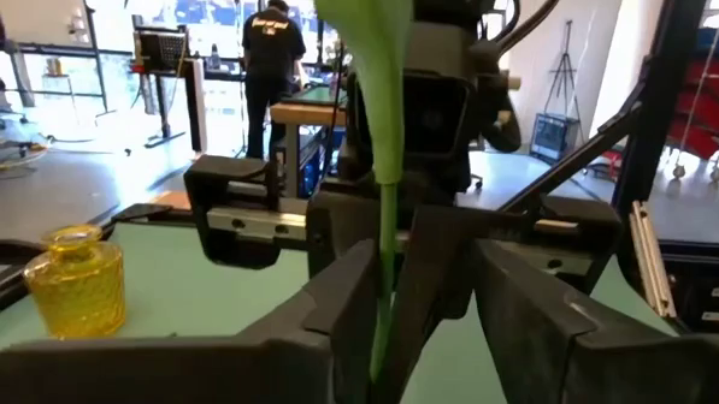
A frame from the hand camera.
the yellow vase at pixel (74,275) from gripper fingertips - 15 in
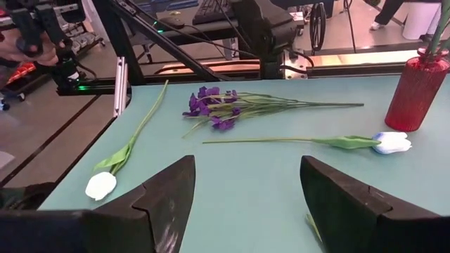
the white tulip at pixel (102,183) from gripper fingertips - 13 in
